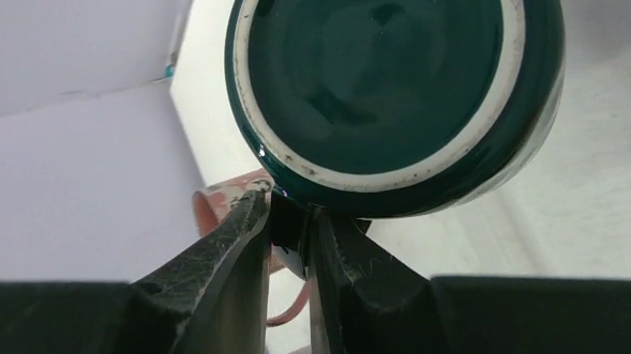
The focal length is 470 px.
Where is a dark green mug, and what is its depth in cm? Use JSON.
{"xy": [394, 32], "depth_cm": 11.3}
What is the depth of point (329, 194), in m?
0.11
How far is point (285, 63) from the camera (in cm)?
12.2
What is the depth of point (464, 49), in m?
0.10
